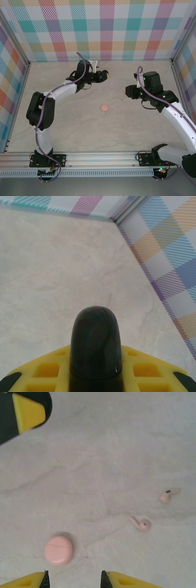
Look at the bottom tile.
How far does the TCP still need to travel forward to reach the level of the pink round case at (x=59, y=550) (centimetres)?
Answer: about 20.3 centimeters
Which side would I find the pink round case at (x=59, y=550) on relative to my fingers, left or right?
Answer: left
